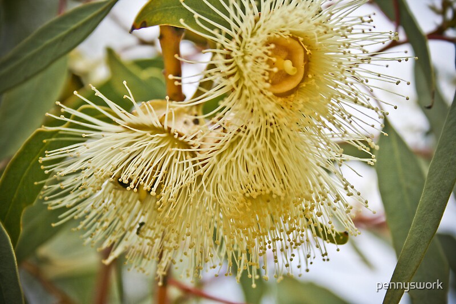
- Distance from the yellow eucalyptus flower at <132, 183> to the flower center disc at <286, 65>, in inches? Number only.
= 1.3
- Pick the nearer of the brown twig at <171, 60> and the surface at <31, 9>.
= brown twig at <171, 60>
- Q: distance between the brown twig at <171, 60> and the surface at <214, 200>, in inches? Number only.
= 1.0
